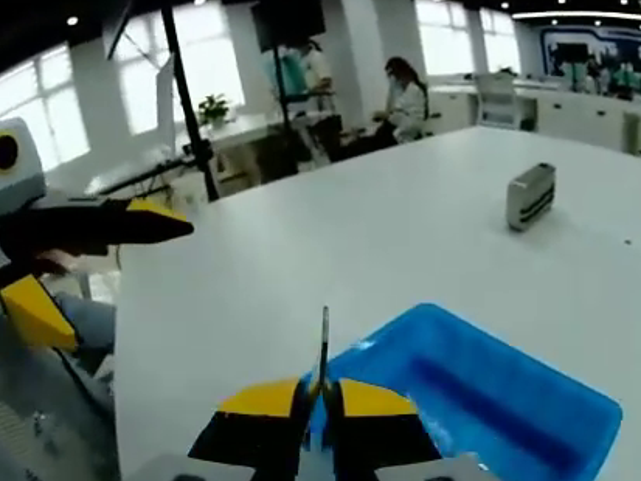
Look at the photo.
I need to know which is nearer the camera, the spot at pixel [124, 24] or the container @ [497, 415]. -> The container @ [497, 415] sits closer.
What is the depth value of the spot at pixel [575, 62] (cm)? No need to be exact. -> About 313 centimetres.
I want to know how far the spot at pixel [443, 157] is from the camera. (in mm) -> About 735 millimetres from the camera.
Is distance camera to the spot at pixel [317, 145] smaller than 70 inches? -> no
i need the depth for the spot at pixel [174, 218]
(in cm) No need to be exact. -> Estimated at 19 centimetres.
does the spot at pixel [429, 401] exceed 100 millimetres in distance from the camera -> yes
